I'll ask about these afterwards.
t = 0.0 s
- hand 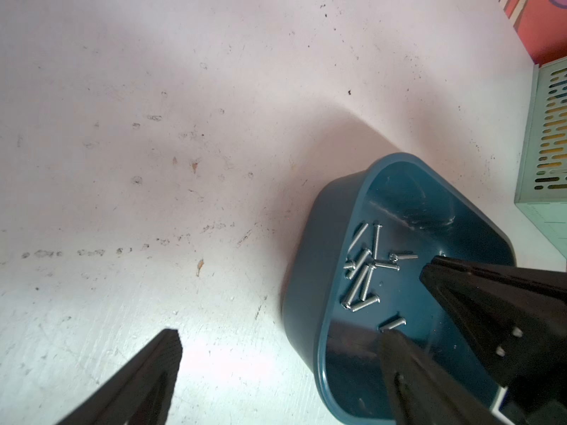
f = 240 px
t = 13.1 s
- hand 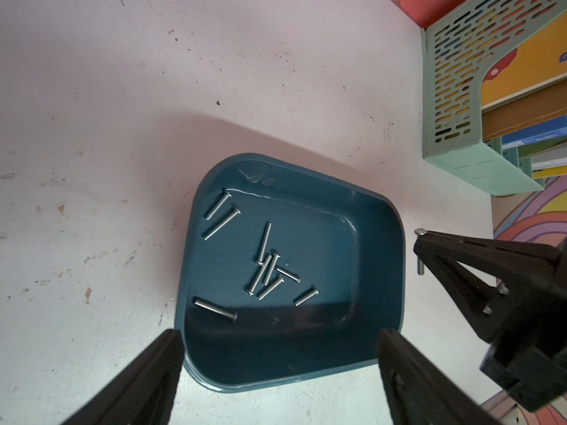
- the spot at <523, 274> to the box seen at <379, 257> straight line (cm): 14.9
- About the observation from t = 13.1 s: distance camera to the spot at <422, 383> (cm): 6.9
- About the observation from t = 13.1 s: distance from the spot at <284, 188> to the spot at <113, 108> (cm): 16.3
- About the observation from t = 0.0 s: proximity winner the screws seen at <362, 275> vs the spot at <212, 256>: spot at <212, 256>
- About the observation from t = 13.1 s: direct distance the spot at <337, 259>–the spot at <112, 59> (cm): 30.1
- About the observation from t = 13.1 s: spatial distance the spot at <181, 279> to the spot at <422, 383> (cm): 13.5
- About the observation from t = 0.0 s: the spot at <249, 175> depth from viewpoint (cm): 17.6
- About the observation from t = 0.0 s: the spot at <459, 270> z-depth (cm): 20.0
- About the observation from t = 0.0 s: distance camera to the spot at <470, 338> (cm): 18.6
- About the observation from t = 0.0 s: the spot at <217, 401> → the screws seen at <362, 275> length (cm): 15.2
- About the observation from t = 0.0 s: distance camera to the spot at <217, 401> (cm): 16.8
